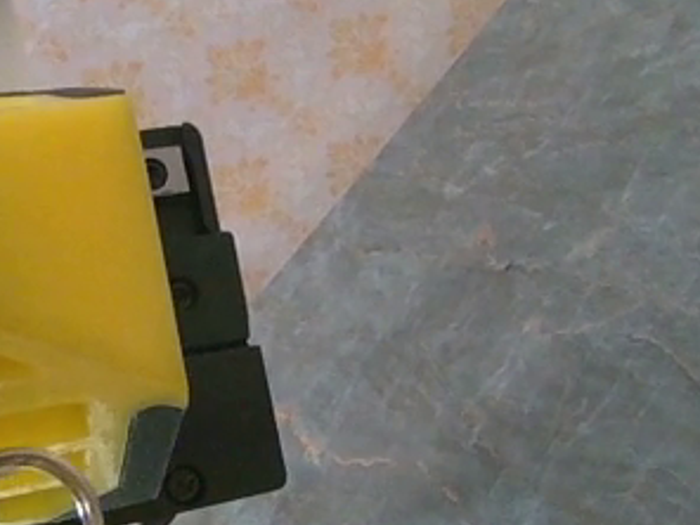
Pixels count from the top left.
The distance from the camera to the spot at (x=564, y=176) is 19.2in.
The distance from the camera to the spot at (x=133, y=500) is 4.3in.
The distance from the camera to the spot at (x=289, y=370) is 23.0in.
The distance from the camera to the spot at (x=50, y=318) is 2.9in.
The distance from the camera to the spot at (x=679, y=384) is 14.3in.
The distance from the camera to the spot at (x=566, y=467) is 15.0in.
